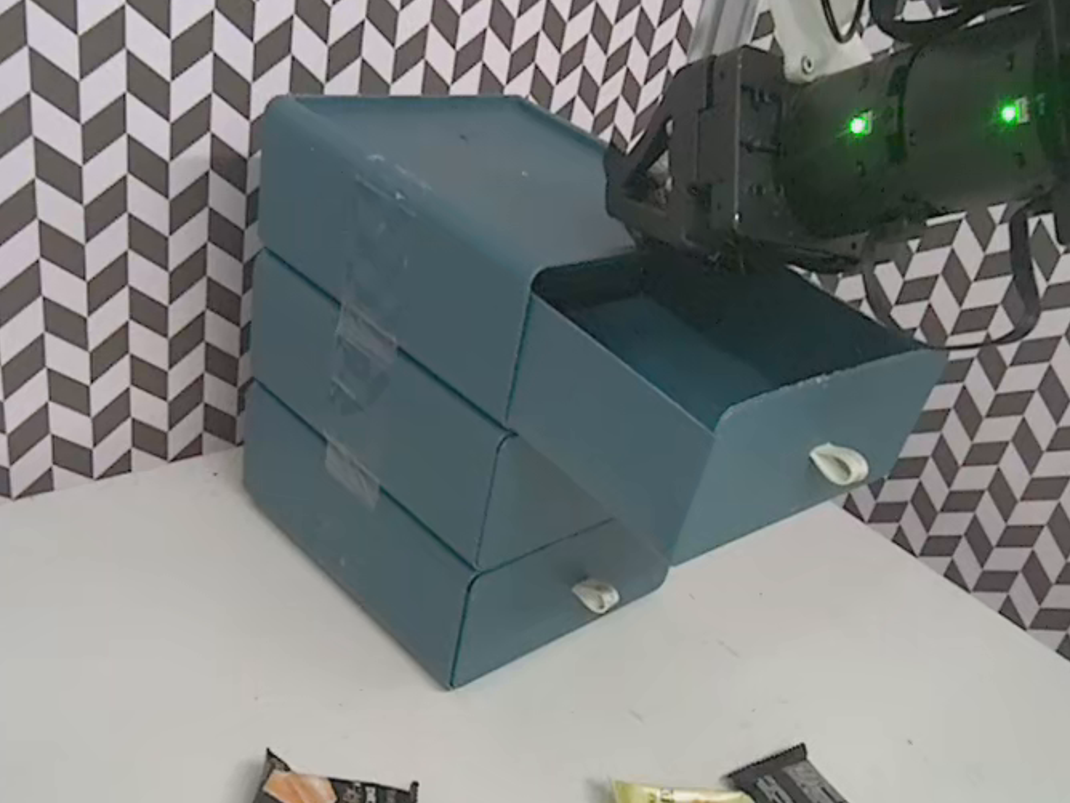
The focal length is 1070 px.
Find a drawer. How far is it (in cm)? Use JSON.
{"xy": [454, 468], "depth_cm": 51.9}
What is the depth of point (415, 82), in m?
0.704
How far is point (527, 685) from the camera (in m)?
0.603
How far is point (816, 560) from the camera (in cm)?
76.7
